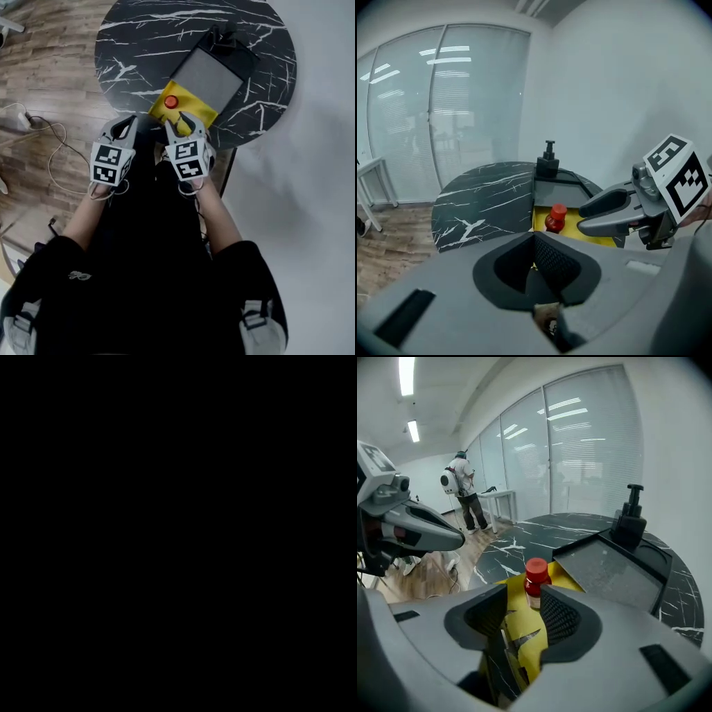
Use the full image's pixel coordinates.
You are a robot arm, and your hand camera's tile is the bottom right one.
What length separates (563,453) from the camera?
1110 millimetres

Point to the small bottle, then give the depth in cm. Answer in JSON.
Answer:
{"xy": [536, 581], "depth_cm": 13.3}

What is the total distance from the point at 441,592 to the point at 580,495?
197.1 cm

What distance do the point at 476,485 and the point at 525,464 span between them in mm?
2491

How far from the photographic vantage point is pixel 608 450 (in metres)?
0.782

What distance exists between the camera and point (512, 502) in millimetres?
2141

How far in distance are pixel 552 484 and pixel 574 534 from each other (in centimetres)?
122.5

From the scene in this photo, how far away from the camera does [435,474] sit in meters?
2.670

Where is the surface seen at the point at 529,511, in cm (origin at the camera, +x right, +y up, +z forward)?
(-9.7, 43.2, 196.8)

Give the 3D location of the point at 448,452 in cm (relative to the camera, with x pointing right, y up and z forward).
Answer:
(-338.6, 331.9, 268.5)

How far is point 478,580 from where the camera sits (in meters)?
0.235

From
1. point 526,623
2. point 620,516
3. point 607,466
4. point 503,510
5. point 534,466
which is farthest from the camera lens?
point 503,510

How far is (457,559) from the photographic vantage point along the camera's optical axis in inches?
49.61

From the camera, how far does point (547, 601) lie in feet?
0.298

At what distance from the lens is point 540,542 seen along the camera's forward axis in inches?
15.01

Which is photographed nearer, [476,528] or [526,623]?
[526,623]

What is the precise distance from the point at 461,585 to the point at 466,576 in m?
0.146

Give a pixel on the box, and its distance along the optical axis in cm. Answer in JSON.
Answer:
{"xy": [557, 577], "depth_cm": 23.0}

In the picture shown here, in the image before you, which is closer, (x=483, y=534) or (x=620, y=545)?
(x=620, y=545)
